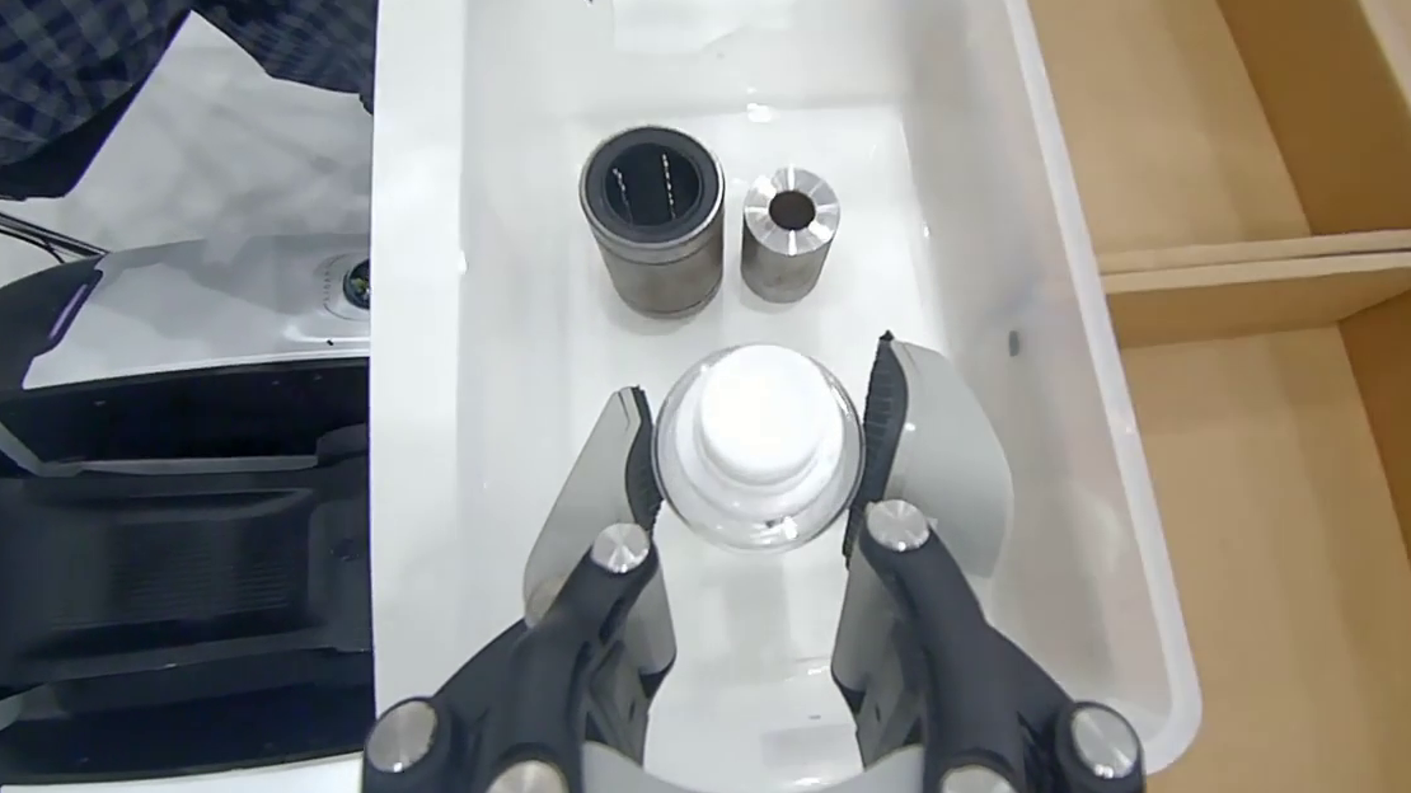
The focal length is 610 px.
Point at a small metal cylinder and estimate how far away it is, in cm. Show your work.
Pixel: (787, 235)
Endpoints: (743, 233), (835, 238)
Apparent size = √((835 − 743)² + (238 − 233)²) = 92 px
Real size ≈ 3.5 cm
Depth = focal length × real size / apparent size = 610 × 3.5 / 92 = 23.2 cm
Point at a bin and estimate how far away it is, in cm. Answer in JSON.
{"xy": [1045, 127], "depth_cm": 20.0}
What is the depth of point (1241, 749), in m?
0.249
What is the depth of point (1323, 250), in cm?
23.3
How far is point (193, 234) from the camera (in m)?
0.834
